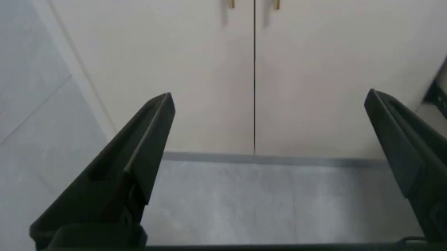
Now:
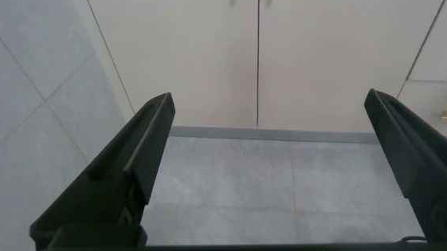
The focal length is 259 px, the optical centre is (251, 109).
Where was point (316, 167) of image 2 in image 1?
[320, 196]
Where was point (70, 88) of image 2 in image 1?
[37, 122]
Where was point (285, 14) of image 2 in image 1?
[286, 36]
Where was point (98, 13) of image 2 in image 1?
[70, 34]
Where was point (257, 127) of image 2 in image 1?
[255, 152]
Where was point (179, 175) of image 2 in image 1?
[169, 206]
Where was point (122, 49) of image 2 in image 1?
[100, 73]
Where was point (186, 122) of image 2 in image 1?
[177, 147]
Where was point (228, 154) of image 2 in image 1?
[223, 181]
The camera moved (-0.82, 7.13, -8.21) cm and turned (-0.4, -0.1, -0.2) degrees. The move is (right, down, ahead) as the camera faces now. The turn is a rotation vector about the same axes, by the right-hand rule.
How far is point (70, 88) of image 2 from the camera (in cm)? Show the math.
In image 1: (37, 122)
Lens distortion: small
Corrected for the turn = (37, 122) rotated by (0.4, 0.1, 0.2) degrees = (38, 119)
Parallax in x = 38 - 70 = -32 px
Pixels from centre = 38 - 251 = -213 px
Depth = (focal length * move right - pixels from centre * move ahead) / parallax = (259 * (-0.82) - (-213) * (-8.21)) / (-32) = (-212.38 - 1748.73) / (-32) = -1961.11 / (-32) = 61.3 cm
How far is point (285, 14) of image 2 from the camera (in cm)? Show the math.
In image 1: (286, 36)
Lens distortion: small
Corrected for the turn = (286, 36) rotated by (0.4, 0.1, 0.2) degrees = (287, 34)
Parallax in y = 34 - 14 = 20 px
Pixels from centre = 34 - 109 = -75 px
Depth = (focal length * move down - pixels from centre * move ahead) / parallax = (259 * 7.13 - (-75) * (-8.21)) / 20 = (1846.67 - 615.75) / 20 = 1230.92 / 20 = 61.5 cm
